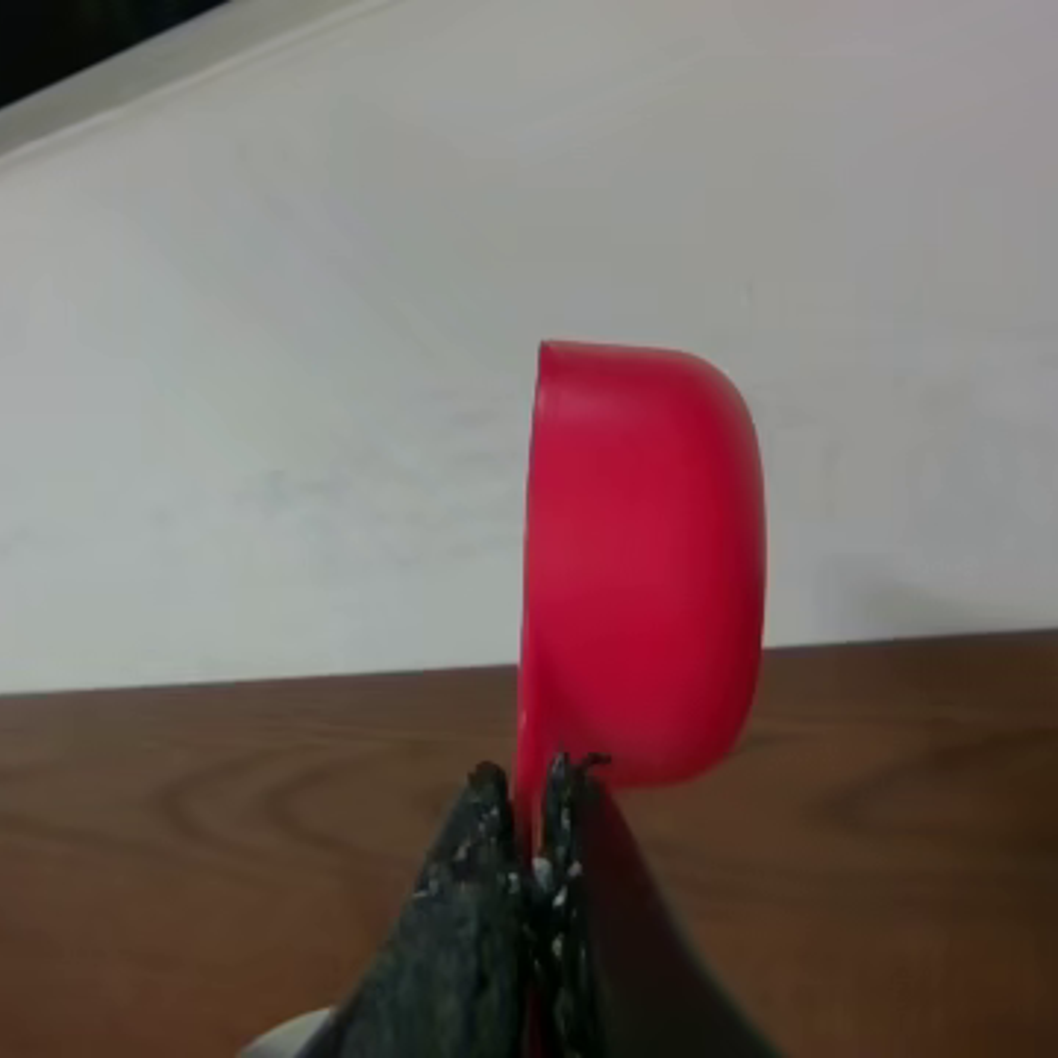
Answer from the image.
What's the red measuring scoop seen at [645, 518]'s width?
1) 2.7 centimeters
2) 5.7 centimeters
3) 12.1 centimeters
1) 2.7 centimeters

What's your best estimate of how long the red measuring scoop seen at [645, 518] is?
1) 5.1 centimeters
2) 1.4 centimeters
3) 2.6 centimeters
1) 5.1 centimeters

depth of the red measuring scoop seen at [645, 518]
1) 10.3 centimeters
2) 5.2 centimeters
1) 10.3 centimeters

